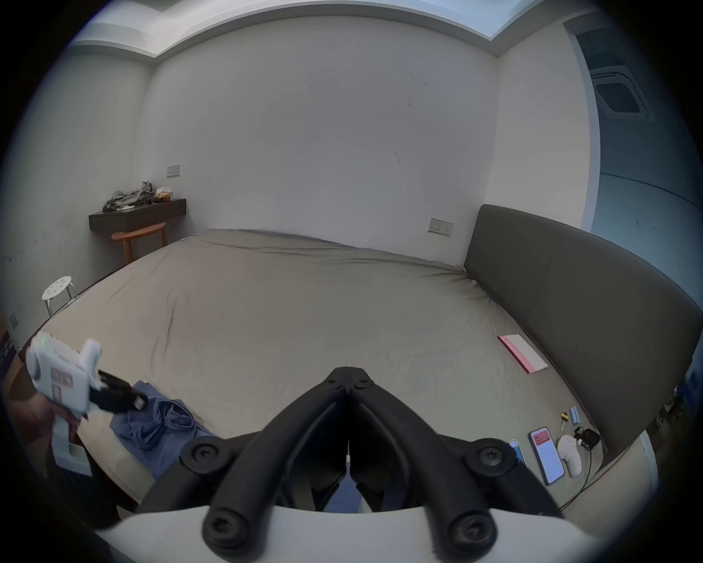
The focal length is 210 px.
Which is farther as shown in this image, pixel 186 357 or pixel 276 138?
pixel 276 138

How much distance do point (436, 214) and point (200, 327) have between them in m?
1.42

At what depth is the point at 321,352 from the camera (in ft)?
1.67

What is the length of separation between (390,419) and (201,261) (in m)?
1.09

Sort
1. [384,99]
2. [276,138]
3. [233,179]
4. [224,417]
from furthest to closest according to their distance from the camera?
[233,179], [276,138], [384,99], [224,417]

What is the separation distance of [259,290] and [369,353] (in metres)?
0.46

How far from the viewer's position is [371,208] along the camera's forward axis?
4.260 ft

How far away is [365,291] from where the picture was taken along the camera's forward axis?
849 mm

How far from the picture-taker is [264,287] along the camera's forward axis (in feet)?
2.42

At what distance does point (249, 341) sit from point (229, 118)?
1.57 meters

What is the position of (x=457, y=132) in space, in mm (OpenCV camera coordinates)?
(712, -1003, 1036)

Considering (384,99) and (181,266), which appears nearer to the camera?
(181,266)

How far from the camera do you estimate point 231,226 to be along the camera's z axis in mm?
1366

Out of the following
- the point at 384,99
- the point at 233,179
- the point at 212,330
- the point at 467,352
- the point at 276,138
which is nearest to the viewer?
the point at 212,330

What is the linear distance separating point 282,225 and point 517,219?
1.46 meters

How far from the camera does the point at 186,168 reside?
1158 millimetres

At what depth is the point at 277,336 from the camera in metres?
0.53

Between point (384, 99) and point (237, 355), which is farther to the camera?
point (384, 99)

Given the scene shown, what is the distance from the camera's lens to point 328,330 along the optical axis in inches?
23.36

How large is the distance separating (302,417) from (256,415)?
365 mm

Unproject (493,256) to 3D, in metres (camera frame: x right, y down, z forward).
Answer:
(0.832, -0.147, 1.032)

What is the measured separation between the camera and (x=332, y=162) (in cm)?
118.2

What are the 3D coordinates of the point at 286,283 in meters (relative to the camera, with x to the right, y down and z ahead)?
(-0.259, 0.005, 0.801)
